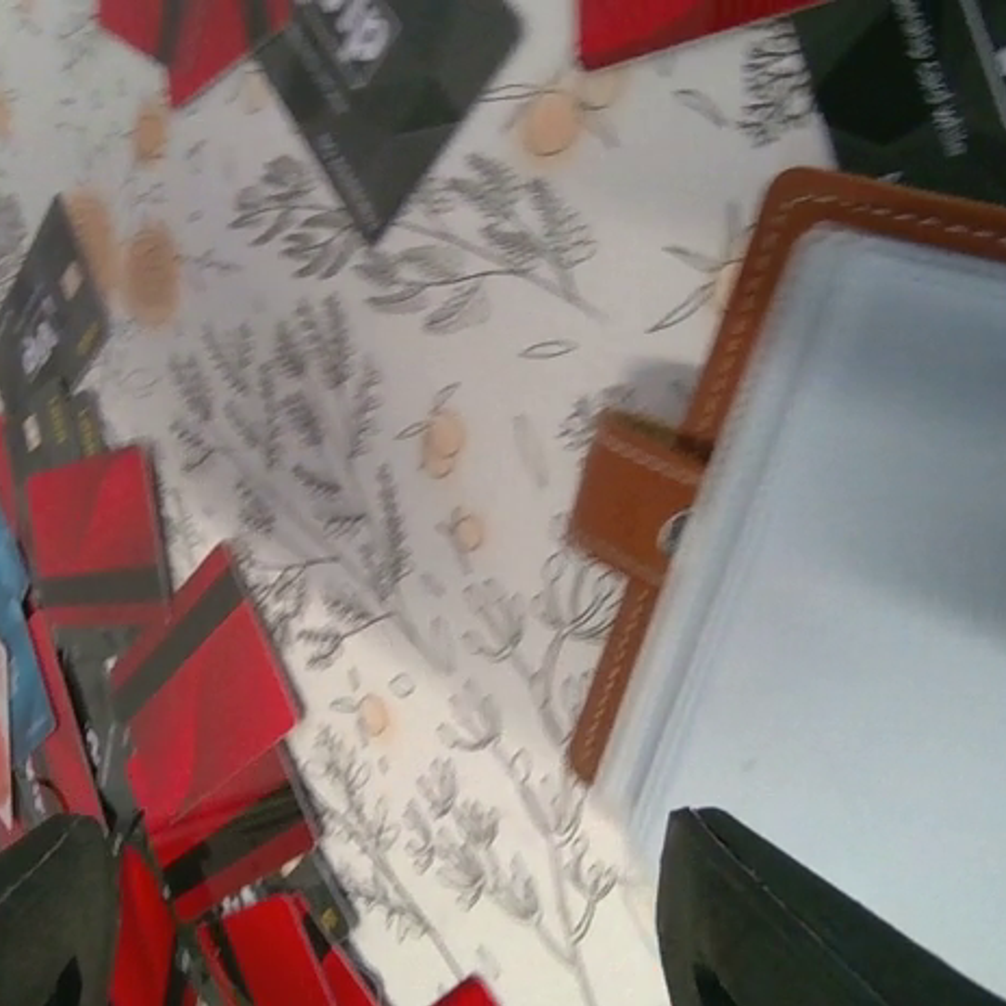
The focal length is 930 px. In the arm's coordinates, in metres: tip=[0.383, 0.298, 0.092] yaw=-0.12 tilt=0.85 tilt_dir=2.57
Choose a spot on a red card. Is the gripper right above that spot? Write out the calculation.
Red card: at (89, 499)
Where the gripper would land: (694, 726)
Gap right in the picture ~ -0.221 m
Gap up in the picture ~ 0.023 m
Picture right, in the arm's axes = (cos(yaw), sin(yaw)) = (cos(-0.12), sin(-0.12)) = (0.993, -0.120)
Picture up, in the arm's axes = (-sin(yaw), cos(yaw)) = (0.120, 0.993)
Move = gap right * picture right + gap up * picture up = -0.221 * (0.993, -0.120) + 0.023 * (0.120, 0.993) = (-0.217, 0.049) m
Goal = tip + move = (0.383, 0.298) + (-0.217, 0.049) = (0.166, 0.347) m
Distance to move = sqrt((-0.217)**2 + 0.049**2) = 0.222 m
Lined up (within 0.02 m)? 0.222 >= 0.02, so no
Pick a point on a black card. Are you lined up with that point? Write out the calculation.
Black card: at (378, 66)
Where the gripper would land: (694, 726)
Gap right in the picture ~ -0.079 m
Gap up in the picture ~ 0.117 m
Picture right, in the arm's axes = (cos(yaw), sin(yaw)) = (cos(-0.12), sin(-0.12)) = (0.993, -0.120)
Picture up, in the arm's axes = (-sin(yaw), cos(yaw)) = (0.120, 0.993)
Move = gap right * picture right + gap up * picture up = -0.079 * (0.993, -0.120) + 0.117 * (0.120, 0.993) = (-0.064, 0.126) m
Goal = tip + move = (0.383, 0.298) + (-0.064, 0.126) = (0.319, 0.424) m
Distance to move = sqrt((-0.064)**2 + 0.126**2) = 0.141 m
Lined up (within 0.02 m)? 0.141 >= 0.02, so no
